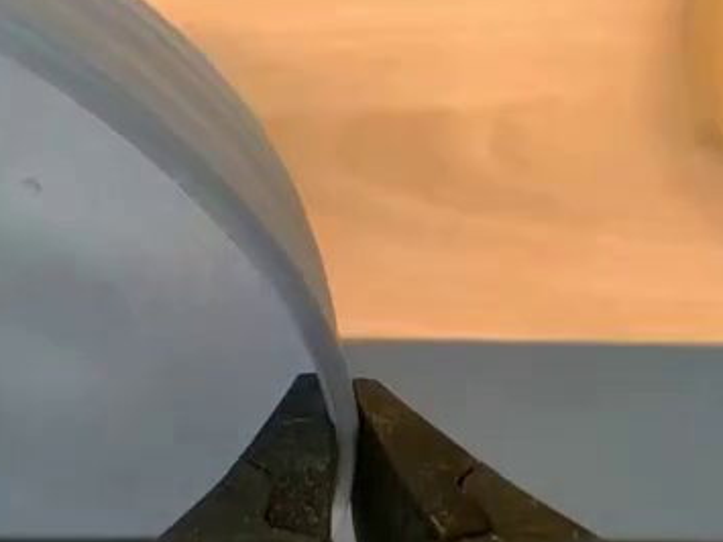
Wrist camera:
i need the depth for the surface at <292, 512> Estimated at 0.062 meters.
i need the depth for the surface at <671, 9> Estimated at 0.170 meters.
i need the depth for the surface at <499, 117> Estimated at 0.181 meters.
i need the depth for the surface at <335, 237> Estimated at 0.196 meters.
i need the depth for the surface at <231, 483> Estimated at 0.067 meters.
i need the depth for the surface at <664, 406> Estimated at 0.262 meters.
